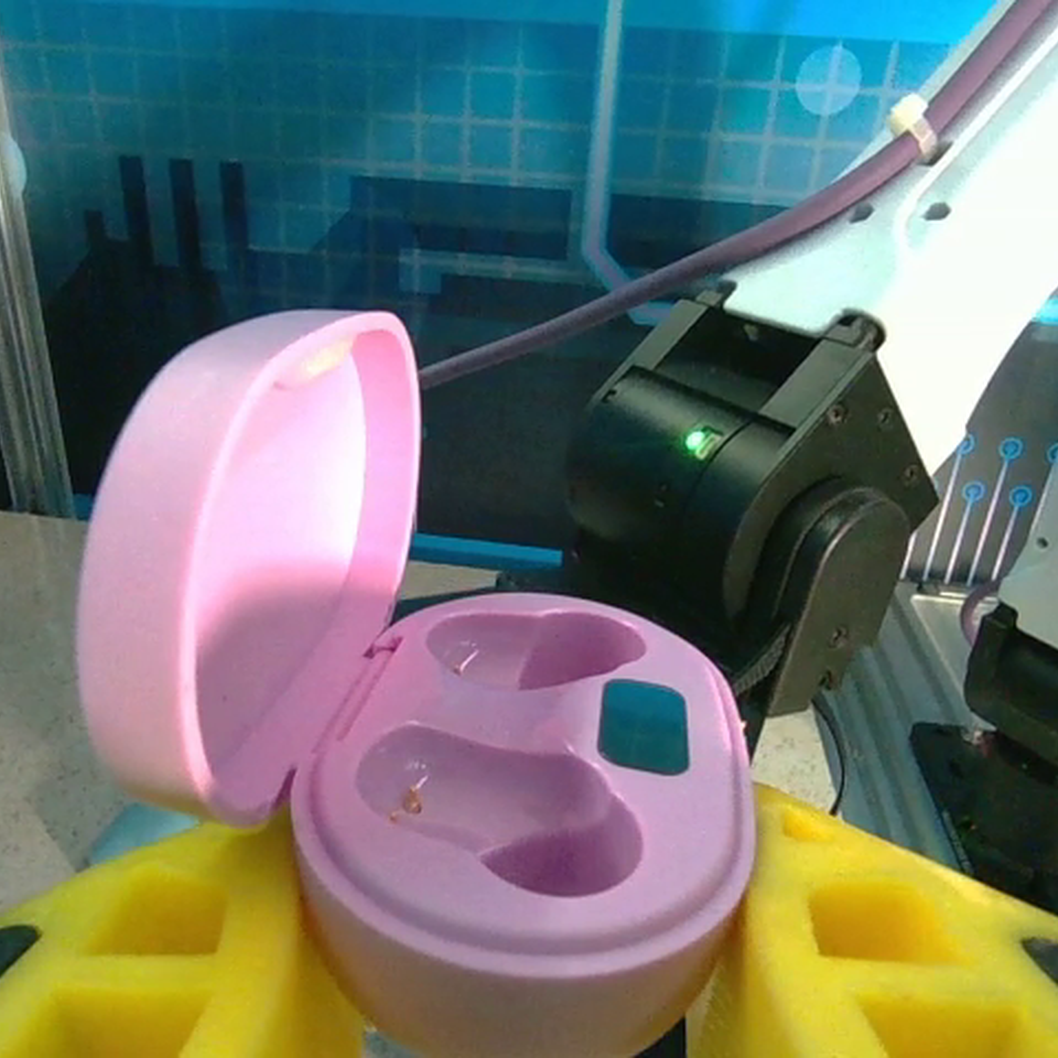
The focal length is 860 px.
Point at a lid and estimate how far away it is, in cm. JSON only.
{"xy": [250, 538], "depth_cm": 8.3}
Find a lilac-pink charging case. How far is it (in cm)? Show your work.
Position in the image: (523, 893)
Edge pixels: (133, 414), (681, 1012)
Size in pixels = √((681 − 133)² + (1012 − 414)²) = 811 px
Actual size ≈ 5.7 cm
Depth = focal length × actual size ÷ size in pixels = 860 × 5.7 ÷ 811 = 6.0 cm
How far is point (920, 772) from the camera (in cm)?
51.0
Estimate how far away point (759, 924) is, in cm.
6.6
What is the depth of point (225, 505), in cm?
7.8
